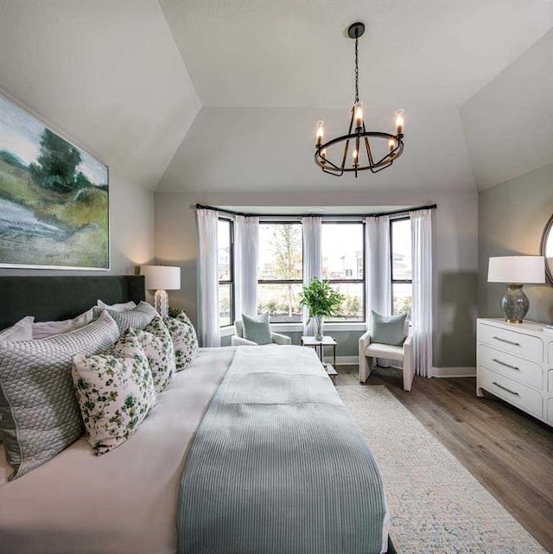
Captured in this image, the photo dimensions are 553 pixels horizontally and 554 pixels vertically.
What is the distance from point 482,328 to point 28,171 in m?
4.38

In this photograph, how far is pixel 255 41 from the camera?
2229 millimetres

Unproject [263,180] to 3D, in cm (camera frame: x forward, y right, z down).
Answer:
(387, -17, -130)

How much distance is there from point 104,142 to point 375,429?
355cm

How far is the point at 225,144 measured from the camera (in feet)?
11.3

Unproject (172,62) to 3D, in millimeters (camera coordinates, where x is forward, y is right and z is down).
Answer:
(2367, -854, -1757)

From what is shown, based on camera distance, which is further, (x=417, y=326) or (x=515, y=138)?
(x=417, y=326)

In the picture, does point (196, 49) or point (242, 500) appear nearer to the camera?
point (242, 500)

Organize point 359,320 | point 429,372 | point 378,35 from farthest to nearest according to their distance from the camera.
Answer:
point 359,320
point 429,372
point 378,35

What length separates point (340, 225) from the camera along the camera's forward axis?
4715mm

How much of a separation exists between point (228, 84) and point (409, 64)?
5.33 ft

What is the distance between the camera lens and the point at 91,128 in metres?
2.35

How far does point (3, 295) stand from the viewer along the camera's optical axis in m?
1.59

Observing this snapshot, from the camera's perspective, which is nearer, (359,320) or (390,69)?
(390,69)

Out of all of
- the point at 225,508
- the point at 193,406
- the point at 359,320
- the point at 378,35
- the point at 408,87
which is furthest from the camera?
the point at 359,320

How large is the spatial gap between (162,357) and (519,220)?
4024mm

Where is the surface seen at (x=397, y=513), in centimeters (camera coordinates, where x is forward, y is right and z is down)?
(171, 72, 140)

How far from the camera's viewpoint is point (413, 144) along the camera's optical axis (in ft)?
11.4

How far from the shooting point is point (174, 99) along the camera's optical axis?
8.98 ft

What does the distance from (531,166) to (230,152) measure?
3390mm

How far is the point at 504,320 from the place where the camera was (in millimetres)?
3279

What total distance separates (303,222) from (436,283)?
82.7 inches

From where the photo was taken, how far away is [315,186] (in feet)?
13.0
